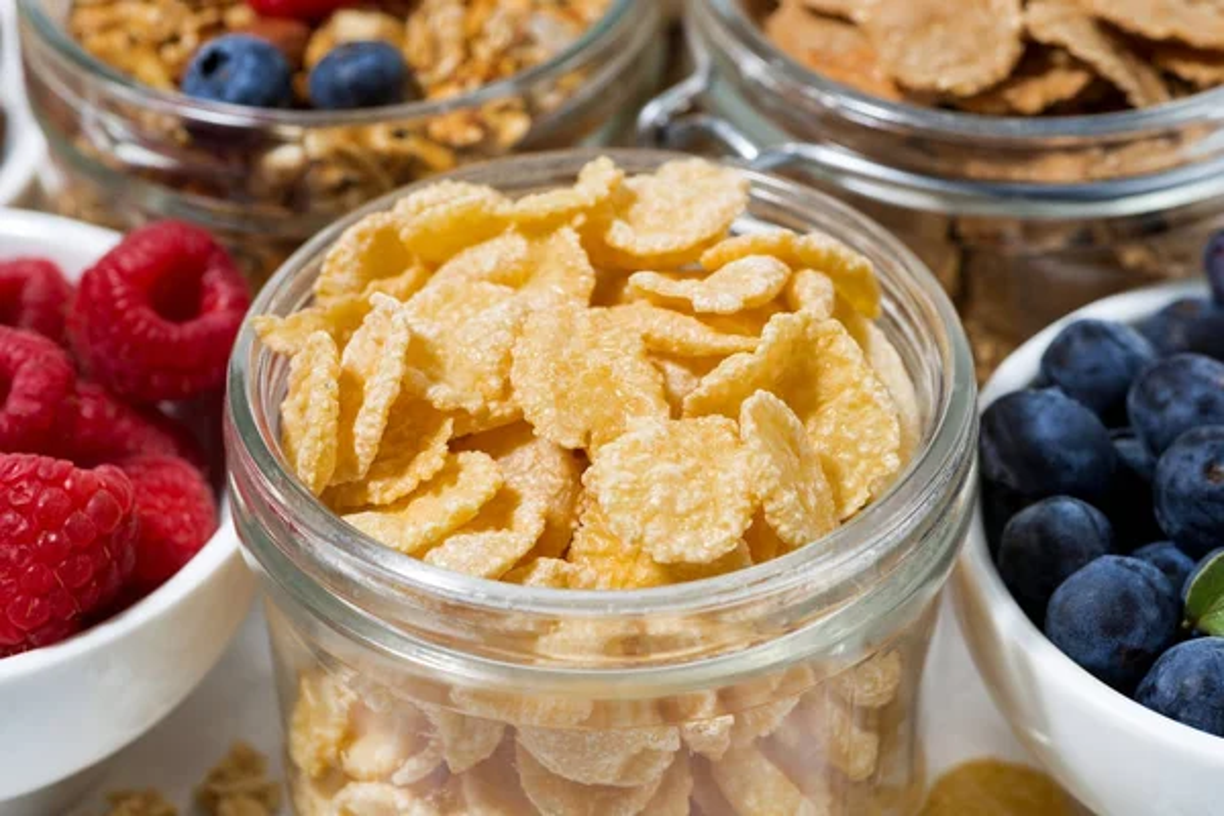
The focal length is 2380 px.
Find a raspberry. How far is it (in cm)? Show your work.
Pixel: (160, 315)
Edge pixels: (109, 388), (211, 237)
Apparent size = √((211 − 109)² + (388 − 237)²) = 182 px
True size ≈ 2.4 cm
Depth = focal length × true size / apparent size = 2380 × 2.4 / 182 = 31.4 cm
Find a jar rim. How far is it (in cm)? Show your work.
Pixel: (631, 602)
Edge pixels: (233, 443), (967, 437)
Apparent size = √((967 − 233)² + (443 − 437)²) = 734 px
True size ≈ 8.1 cm
Depth = focal length × true size / apparent size = 2380 × 8.1 / 734 = 26.3 cm
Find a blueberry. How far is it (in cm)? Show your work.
Pixel: (1114, 619)
Edge pixels: (1051, 641), (1176, 594)
Apparent size = √((1176 − 1051)² + (641 − 594)²) = 134 px
True size ≈ 1.6 cm
Depth = focal length × true size / apparent size = 2380 × 1.6 / 134 = 28.4 cm
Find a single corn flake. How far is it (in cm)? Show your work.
Pixel: (370, 384)
Edge pixels: (347, 480), (390, 298)
Apparent size = √((390 − 347)² + (480 − 298)²) = 187 px
True size ≈ 2.2 cm
Depth = focal length × true size / apparent size = 2380 × 2.2 / 187 = 28.0 cm
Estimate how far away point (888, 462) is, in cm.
27.4
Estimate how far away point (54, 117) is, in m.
0.374
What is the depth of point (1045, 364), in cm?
31.6
